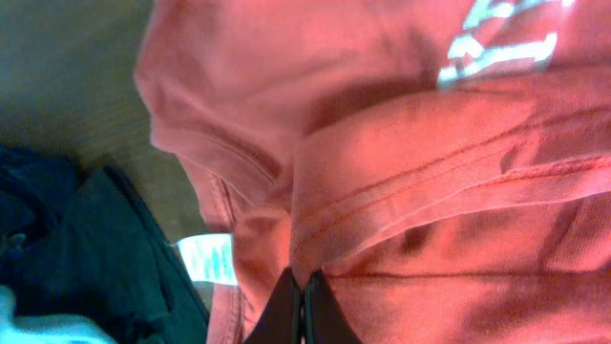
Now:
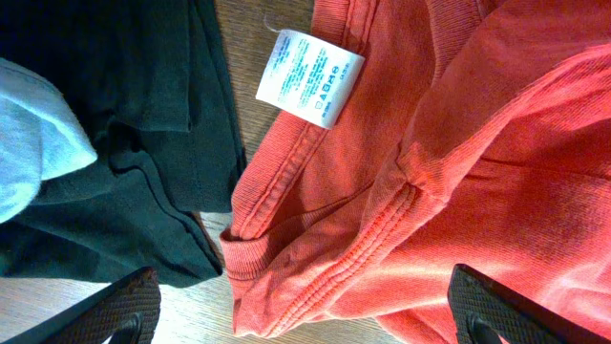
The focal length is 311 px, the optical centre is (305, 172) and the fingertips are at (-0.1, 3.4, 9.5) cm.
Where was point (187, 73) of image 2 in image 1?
[157, 277]
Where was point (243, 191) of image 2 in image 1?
out of view
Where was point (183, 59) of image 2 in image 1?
[153, 270]
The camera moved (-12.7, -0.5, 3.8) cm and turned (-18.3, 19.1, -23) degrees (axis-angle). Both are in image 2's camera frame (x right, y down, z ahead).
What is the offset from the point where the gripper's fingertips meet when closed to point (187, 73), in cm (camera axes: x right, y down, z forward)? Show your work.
Same point in image 1: (157, 277)
Lens distortion: small
Without the rotation = (157, 277) rotated by (18.3, -19.1, 23) degrees = (-10, 84)
Shift in x = -10 − 187 = -197 px
Pixels from centre = -10 − 305 = -315 px
Depth = (focal length × move right − pixels from centre × move ahead) ÷ shift = (311 × (-12.7) − (-315) × 3.8) ÷ (-197) = (-3949.7 − (-1197)) ÷ (-197) = -2752.7 ÷ (-197) = 14.0 cm
Right of the camera = (x − centre x) × depth ÷ focal length = (187 − 305) × 14.0 ÷ 311 = -5.3 cm
Down from the camera = (y − centre y) × depth ÷ focal length = (73 − 172) × 14.0 ÷ 311 = -4.5 cm
From the fingertips = (right, down, depth) − fingertips = (-5.3, -4.5, 14.0) − (-0.1, 3.4, 9.5) = (-5.2, -7.9, 4.5) cm
Between the fingers? no
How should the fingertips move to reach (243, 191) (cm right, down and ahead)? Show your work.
Same point in image 1: out of view, so can't triangulate
Depth ≈ 15.0 cm
Right of the camera = (x − centre x) × depth ÷ focal length = (243 − 305) × 15.0 ÷ 311 = -3.0 cm
Down from the camera = (y − centre y) × depth ÷ focal length = (191 − 172) × 15.0 ÷ 311 = 0.9 cm
From the fingertips = (right, down, depth) − fingertips = (-3.0, 0.9, 15.0) − (-0.1, 3.4, 9.5) = (-2.9, -2.5, 5.5) cm
Between the fingers? no
